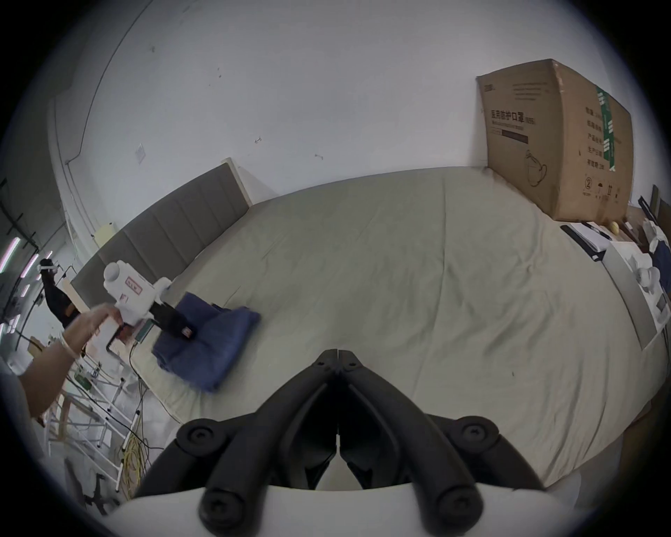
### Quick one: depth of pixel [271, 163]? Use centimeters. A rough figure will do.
Estimated at 107 centimeters.

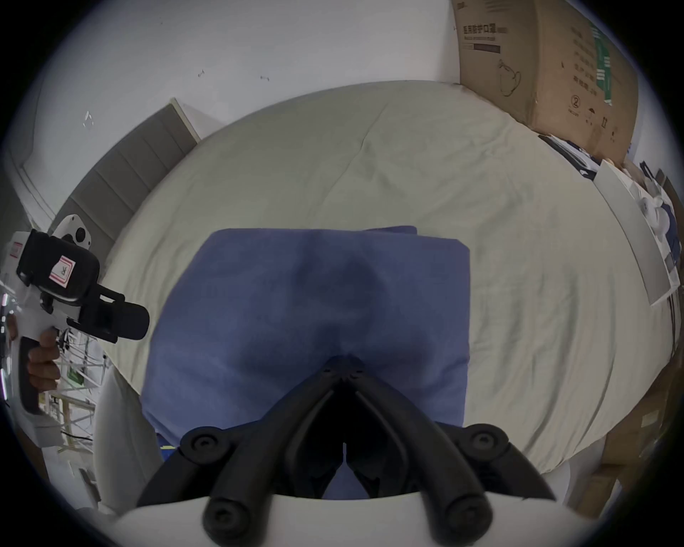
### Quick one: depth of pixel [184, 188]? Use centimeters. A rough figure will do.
Estimated at 40 centimeters.

